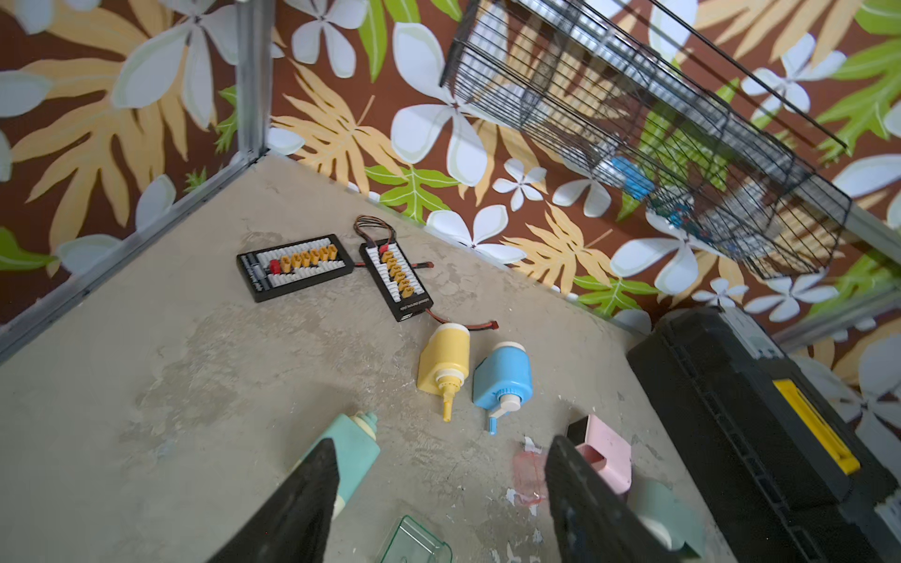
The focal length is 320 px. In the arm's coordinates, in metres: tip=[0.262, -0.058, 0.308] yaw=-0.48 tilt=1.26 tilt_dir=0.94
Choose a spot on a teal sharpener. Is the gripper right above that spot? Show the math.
Teal sharpener: at (353, 451)
Going straight down, the gripper lands at: (310, 550)
Gap right in the image: about 0.011 m
Gap up in the image: about 0.060 m
Image right, in the arm's axes = (cos(yaw), sin(yaw)) = (cos(-0.48), sin(-0.48)) = (0.887, -0.462)
Image up, in the arm's axes = (-sin(yaw), cos(yaw)) = (0.462, 0.887)
Move = gap right * image right + gap up * image up = 0.011 * (0.887, -0.462) + 0.060 * (0.462, 0.887) = (0.037, 0.048) m
Target = tip + move = (0.262, -0.058) + (0.037, 0.048) = (0.299, -0.010) m
Length of the move = sqrt(0.037^2 + 0.048^2) = 0.061 m
Lined up (within 0.02 m)? 0.061 >= 0.02, so no
